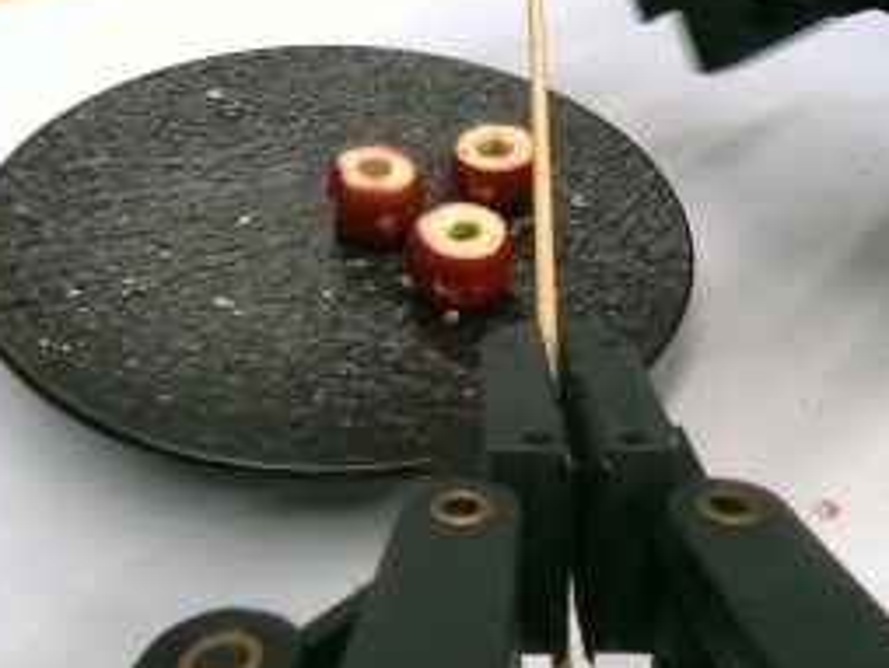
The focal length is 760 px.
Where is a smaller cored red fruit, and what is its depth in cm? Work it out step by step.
Location: (460, 246)
Edge pixels: (407, 257), (512, 257)
Span in pixels = 512 − 407 = 105 px
Actual span ≈ 2.9 cm
Depth = focal length × actual span ÷ span in pixels = 760 × 2.9 ÷ 105 = 21.0 cm
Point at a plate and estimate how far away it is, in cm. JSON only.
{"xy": [229, 334], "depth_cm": 20.0}
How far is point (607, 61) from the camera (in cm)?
37.6
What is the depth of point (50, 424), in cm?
18.9
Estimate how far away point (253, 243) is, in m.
0.230
